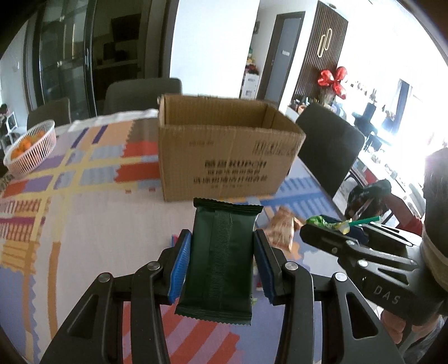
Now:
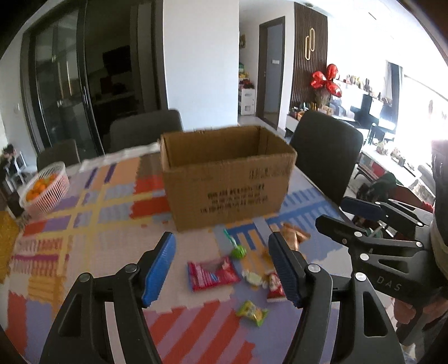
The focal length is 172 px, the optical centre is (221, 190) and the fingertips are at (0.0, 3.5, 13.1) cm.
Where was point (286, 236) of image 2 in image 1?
[282, 221]
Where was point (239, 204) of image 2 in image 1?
[236, 179]
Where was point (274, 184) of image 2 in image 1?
[276, 164]
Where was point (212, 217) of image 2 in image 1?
[204, 189]
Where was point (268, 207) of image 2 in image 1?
[265, 188]
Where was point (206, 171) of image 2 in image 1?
[208, 135]
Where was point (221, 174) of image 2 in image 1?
[224, 140]
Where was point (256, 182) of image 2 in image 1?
[258, 158]
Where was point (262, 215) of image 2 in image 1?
[257, 196]
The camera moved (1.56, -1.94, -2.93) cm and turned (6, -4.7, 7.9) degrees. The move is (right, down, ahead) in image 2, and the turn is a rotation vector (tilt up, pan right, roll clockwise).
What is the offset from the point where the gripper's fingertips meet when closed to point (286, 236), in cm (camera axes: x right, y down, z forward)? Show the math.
Match in image 1: (282, 221)
Lens distortion: too large to triangulate
Depth ≈ 28.2 cm
Right of the camera ≈ 11.5 cm
Down from the camera ≈ 8.1 cm
Offset = (right, down, depth) - fingertips = (11.5, 8.1, 28.2) - (0.0, 3.5, 13.1) = (11.5, 4.6, 15.1) cm
Between the fingers? no
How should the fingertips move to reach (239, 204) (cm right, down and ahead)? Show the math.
Match in image 1: (236, 179)
Lens distortion: small
Corrected for the turn = (236, 179) rotated by (-6, 4.7, -7.9) degrees = (250, 194)
Parallax in x = 250 - 239 = 11 px
Pixels from centre = 250 - 221 = 29 px
Depth = (focal length × move right - pixels from centre × move ahead) / parallax = (172 × 1.56 - 29 × (-2.93)) / 11 = (268.32 - (-84.97)) / 11 = 353.29 / 11 = 32.1 cm
Right of the camera = (x - centre x) × depth / focal length = (239 - 221) × 32.1 / 172 = 3.4 cm
Down from the camera = (y - centre y) × depth / focal length = (204 - 190) × 32.1 / 172 = 2.6 cm
Offset = (right, down, depth) - fingertips = (3.4, 2.6, 32.1) - (0.0, 3.5, 13.1) = (3.4, -0.9, 19.0) cm
Between the fingers? no
